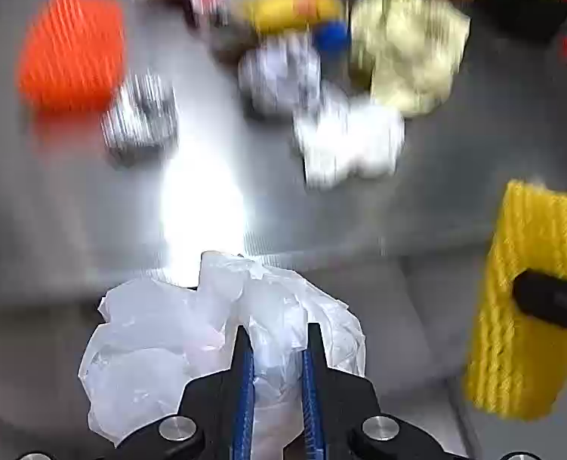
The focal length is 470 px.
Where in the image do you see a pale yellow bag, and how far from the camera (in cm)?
(408,47), 34.1 cm

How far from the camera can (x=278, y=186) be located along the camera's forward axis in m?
0.301

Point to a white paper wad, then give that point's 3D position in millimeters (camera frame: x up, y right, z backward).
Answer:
(348, 137), at (63, 44, -312)

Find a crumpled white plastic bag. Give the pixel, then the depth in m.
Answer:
(159, 341), 0.143 m

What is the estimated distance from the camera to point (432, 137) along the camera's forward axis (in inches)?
14.06

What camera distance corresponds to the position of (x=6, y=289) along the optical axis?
0.230 m

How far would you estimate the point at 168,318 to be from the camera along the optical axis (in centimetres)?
14.8

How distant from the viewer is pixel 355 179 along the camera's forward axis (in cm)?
31.6

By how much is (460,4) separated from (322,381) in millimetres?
585

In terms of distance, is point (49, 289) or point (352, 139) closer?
point (49, 289)

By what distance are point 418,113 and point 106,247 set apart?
10.54 inches

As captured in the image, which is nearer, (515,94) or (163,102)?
(163,102)

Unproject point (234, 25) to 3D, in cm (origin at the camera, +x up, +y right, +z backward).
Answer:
(19.0, -4.5, -40.1)

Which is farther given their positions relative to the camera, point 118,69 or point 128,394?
point 118,69

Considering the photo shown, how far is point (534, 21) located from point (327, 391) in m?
0.568

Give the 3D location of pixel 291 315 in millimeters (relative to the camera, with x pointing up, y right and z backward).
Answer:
(-24, 2, -128)

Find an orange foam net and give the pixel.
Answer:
(72, 50)

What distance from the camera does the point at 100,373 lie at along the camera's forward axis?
0.141 m

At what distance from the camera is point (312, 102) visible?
1.098 feet

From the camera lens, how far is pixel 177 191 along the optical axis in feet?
0.938

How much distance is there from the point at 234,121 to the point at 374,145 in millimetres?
102

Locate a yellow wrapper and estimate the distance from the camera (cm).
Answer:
(288, 5), 30.9 cm
